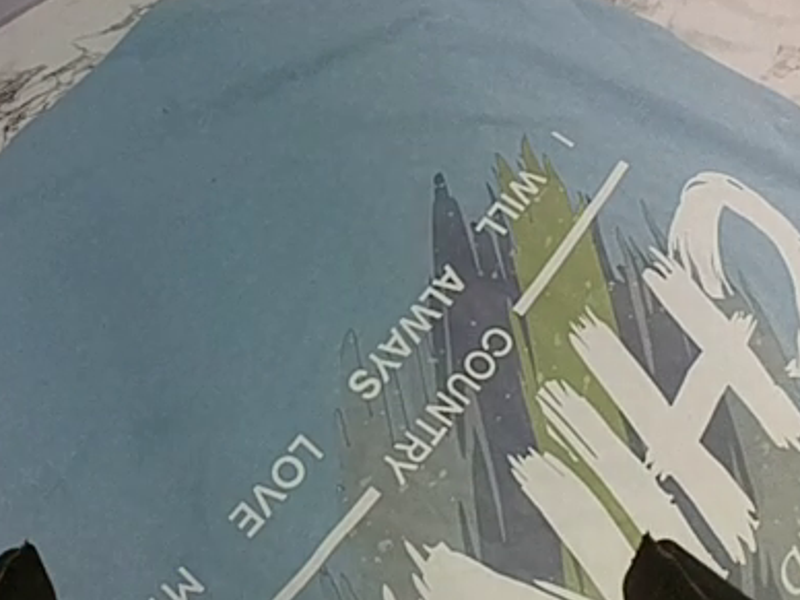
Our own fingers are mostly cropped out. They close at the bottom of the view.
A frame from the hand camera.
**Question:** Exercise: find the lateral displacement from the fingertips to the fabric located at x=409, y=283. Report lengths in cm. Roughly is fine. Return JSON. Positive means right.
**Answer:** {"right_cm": 3}

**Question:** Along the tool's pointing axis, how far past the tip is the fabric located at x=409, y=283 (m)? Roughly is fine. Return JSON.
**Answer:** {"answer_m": 0.19}

